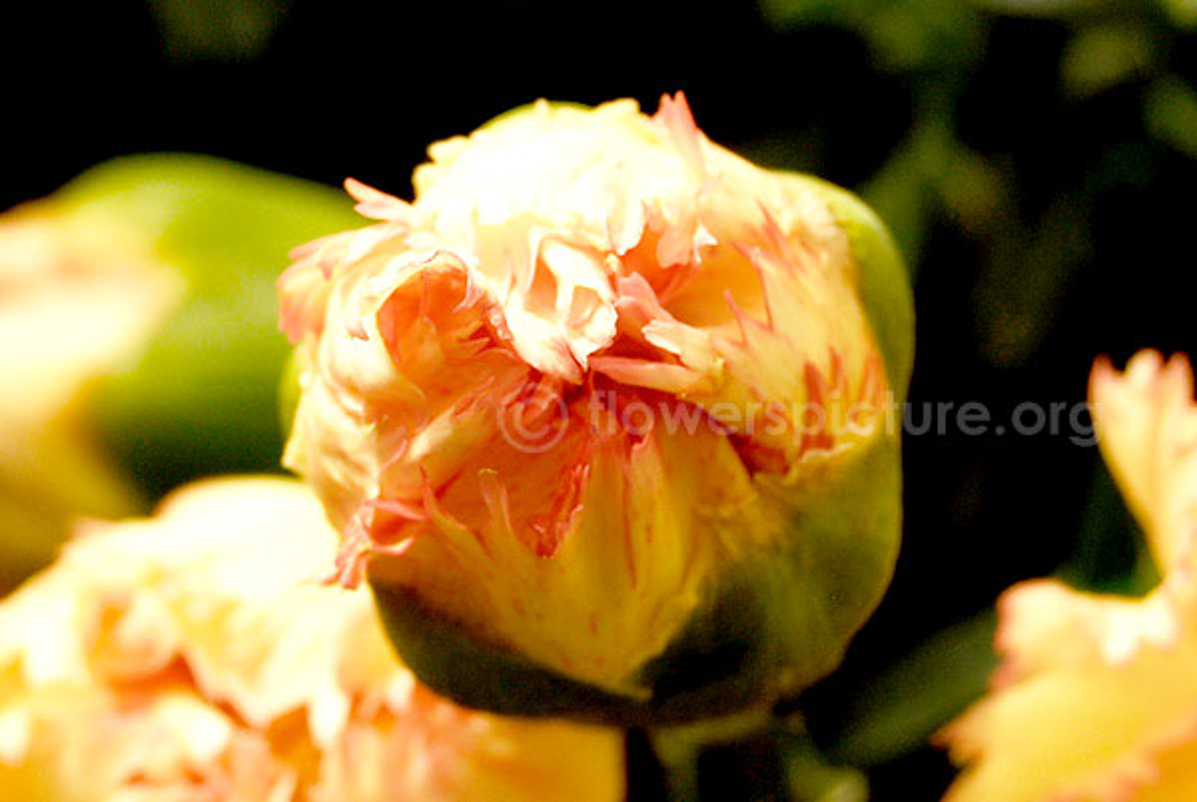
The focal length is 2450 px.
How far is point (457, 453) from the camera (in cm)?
8.7
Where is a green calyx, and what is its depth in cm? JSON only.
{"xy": [721, 635], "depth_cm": 9.4}
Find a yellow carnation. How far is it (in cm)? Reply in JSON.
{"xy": [609, 407], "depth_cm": 8.8}
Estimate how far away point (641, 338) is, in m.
0.087
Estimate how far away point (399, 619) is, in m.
0.096
